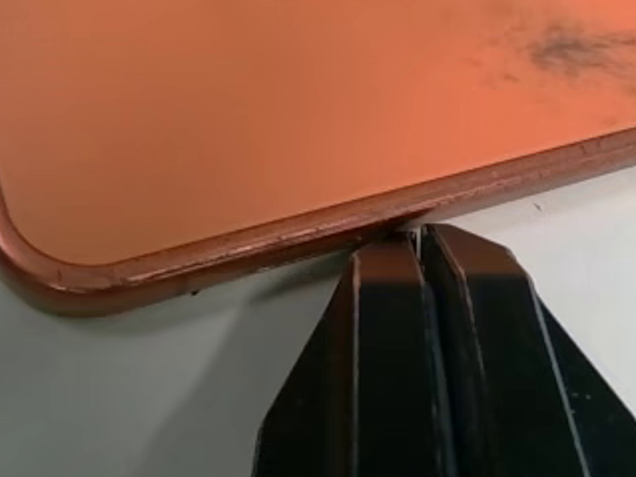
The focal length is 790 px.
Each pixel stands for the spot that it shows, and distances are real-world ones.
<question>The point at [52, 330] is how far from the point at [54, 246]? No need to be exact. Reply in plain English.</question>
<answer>The vector from the point at [54, 246] to the point at [52, 330] has a length of 13 mm.</answer>
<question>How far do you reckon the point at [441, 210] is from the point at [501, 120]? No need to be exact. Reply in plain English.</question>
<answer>The straight-line distance between the point at [441, 210] and the point at [501, 120] is 15 mm.</answer>
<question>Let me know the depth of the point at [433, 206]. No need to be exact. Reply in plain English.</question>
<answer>Relative to the camera, the point at [433, 206] sits at a depth of 96 mm.</answer>
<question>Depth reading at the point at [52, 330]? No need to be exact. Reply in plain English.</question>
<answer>From the lens, the point at [52, 330] is about 93 mm away.</answer>
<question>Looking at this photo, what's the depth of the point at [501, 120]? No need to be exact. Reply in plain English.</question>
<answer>Judging by eye, the point at [501, 120] is 102 mm from the camera.</answer>
